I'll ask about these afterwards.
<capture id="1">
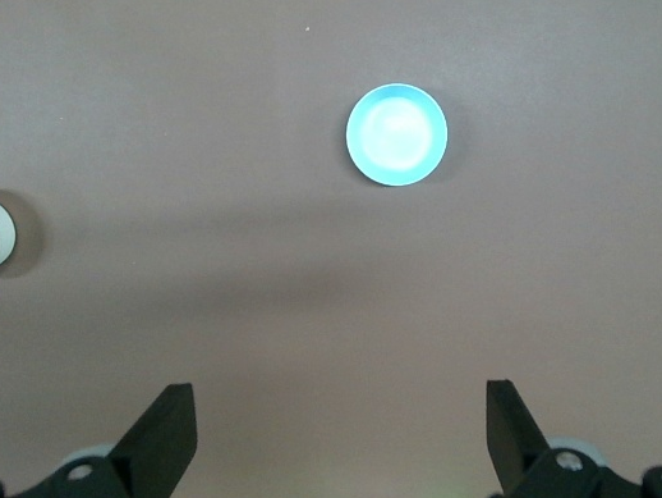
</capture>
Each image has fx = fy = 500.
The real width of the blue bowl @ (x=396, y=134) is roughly 12.5 centimetres.
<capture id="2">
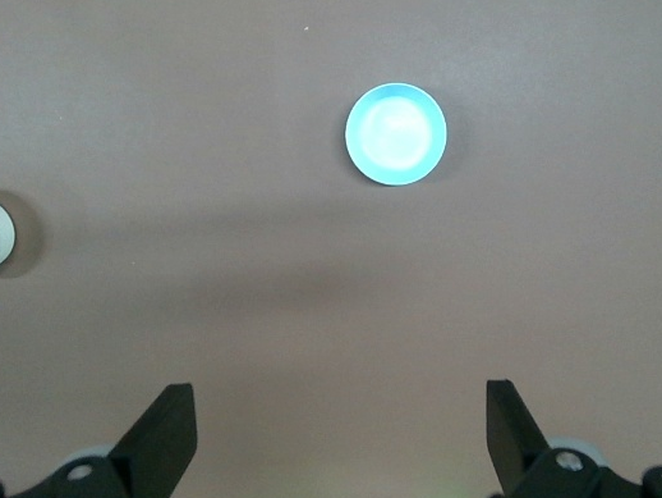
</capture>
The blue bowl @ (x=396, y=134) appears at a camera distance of 62.7 centimetres.
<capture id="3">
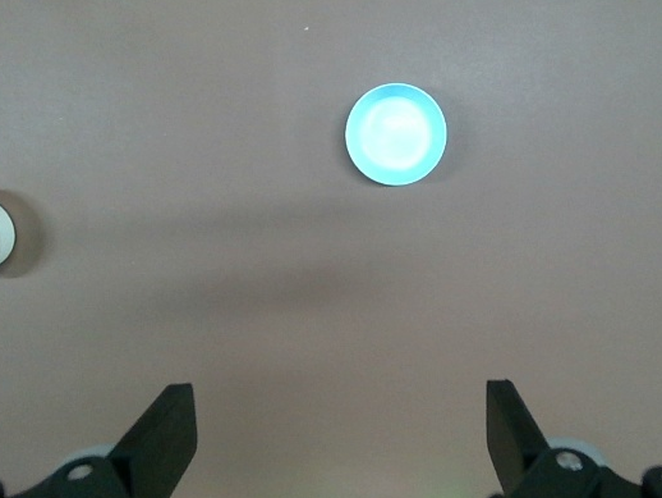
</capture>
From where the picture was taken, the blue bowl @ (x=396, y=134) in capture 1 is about 62.8 centimetres away.
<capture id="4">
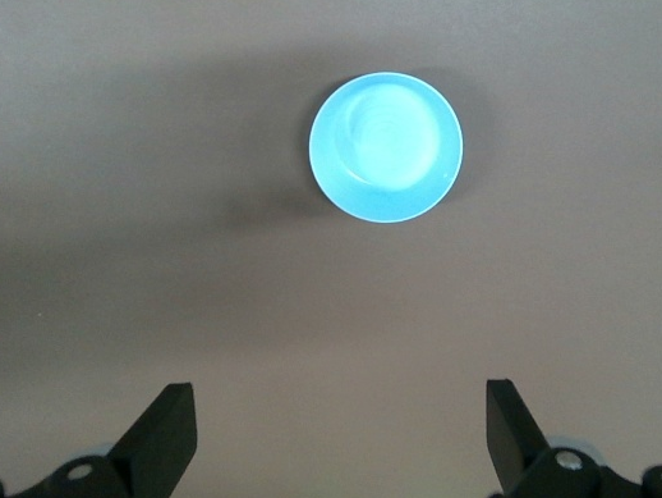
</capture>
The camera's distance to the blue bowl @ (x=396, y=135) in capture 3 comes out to 62.8 centimetres.
